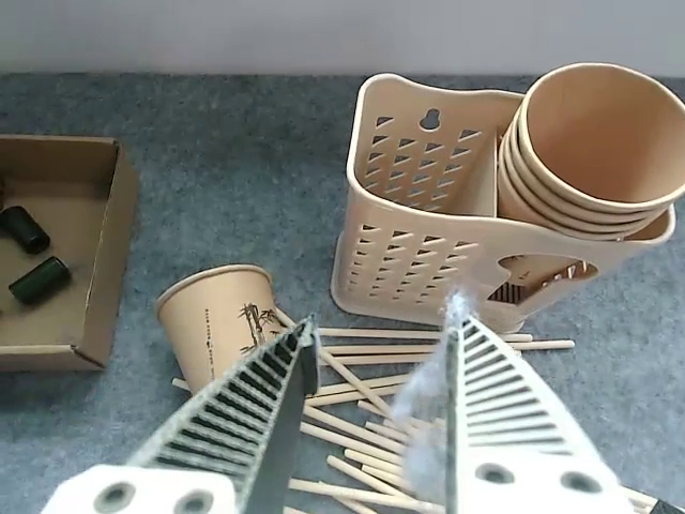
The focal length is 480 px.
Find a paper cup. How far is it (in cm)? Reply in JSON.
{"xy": [217, 315], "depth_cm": 27.0}
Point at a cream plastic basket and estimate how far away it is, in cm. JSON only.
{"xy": [424, 235], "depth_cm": 22.6}
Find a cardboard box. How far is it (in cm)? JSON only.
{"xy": [75, 182], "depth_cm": 37.6}
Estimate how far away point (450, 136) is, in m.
0.266
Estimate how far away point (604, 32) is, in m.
0.423
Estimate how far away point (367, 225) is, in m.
0.228
